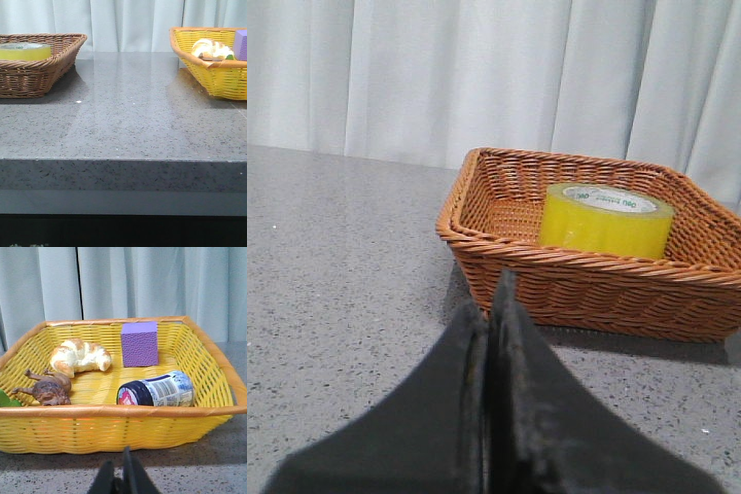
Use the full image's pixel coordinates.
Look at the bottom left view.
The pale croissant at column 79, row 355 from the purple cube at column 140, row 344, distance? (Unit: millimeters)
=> Approximately 102 millimetres.
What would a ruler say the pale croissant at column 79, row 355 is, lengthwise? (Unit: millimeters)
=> Approximately 95 millimetres.
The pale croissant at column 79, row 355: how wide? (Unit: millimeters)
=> Approximately 55 millimetres.
